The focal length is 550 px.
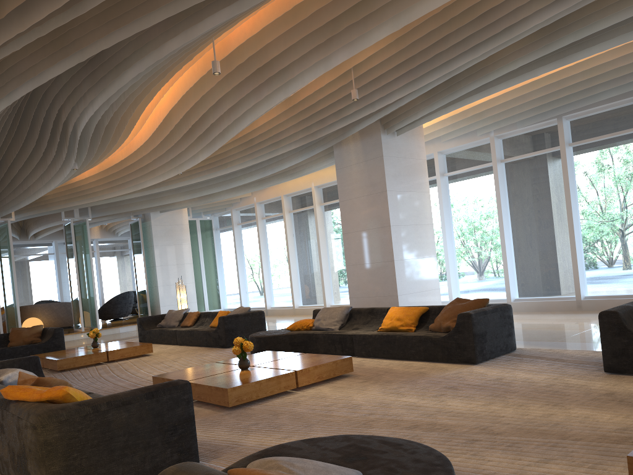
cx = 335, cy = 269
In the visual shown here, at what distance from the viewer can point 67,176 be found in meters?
11.0

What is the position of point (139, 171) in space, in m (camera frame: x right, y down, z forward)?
(-4.26, -2.13, 11.92)

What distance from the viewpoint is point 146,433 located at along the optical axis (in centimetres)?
336

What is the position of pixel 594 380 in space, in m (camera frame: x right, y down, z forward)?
(2.26, 0.96, 4.77)

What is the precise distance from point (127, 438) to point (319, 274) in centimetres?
1207

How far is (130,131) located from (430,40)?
219 inches

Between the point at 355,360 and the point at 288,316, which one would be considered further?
the point at 288,316

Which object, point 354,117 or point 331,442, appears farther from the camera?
point 354,117

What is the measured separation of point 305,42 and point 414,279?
16.8ft

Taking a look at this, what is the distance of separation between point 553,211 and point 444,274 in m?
2.82

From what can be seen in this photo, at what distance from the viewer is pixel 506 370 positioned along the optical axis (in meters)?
5.51

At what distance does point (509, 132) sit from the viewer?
10679mm

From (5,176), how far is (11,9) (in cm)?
913

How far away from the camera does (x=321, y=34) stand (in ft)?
19.5

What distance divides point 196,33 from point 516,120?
22.7ft

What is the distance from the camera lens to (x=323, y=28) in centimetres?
589

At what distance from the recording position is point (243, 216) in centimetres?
1784

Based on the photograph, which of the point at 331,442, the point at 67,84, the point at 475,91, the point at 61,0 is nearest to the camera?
the point at 331,442

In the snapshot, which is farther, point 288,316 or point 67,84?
point 288,316

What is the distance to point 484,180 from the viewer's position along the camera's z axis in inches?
445

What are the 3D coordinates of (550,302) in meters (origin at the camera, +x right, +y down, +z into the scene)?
(4.02, 0.63, 10.24)

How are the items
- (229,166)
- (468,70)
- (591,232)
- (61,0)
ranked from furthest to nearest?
(229,166), (591,232), (468,70), (61,0)

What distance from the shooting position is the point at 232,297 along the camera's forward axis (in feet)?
61.3
